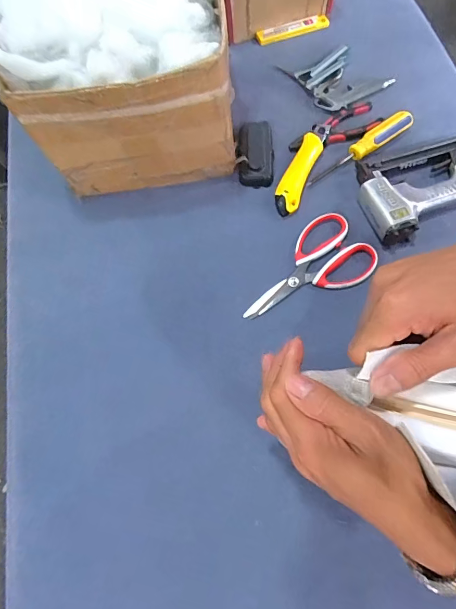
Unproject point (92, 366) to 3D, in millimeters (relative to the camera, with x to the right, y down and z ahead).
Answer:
(-168, 75, 505)

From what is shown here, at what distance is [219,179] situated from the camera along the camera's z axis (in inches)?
21.80

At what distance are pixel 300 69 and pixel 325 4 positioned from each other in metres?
0.146

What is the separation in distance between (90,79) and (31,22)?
0.086m

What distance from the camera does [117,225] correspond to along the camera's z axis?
0.544 meters

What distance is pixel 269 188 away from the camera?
0.551 meters

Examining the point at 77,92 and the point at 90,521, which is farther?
the point at 90,521

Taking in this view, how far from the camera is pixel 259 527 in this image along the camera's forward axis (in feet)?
1.401

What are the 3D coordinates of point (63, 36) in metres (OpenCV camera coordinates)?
(-0.173, -0.283, 0.397)

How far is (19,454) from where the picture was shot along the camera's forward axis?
0.474 m

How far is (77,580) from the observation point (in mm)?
435

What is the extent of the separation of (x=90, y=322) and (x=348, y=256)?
355 millimetres

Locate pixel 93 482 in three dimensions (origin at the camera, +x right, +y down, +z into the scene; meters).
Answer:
(-0.148, 0.195, 0.457)

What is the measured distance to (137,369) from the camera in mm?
500

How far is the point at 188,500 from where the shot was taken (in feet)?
1.455

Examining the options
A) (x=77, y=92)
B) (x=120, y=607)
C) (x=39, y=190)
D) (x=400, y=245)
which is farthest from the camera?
(x=39, y=190)

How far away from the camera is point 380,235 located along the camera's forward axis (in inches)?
19.54

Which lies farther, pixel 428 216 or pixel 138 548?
pixel 428 216

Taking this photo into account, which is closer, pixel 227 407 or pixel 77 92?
pixel 77 92

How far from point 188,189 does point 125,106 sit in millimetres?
160

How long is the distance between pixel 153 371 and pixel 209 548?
0.202 m

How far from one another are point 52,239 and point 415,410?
500 mm

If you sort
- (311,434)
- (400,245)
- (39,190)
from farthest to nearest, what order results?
1. (39,190)
2. (400,245)
3. (311,434)
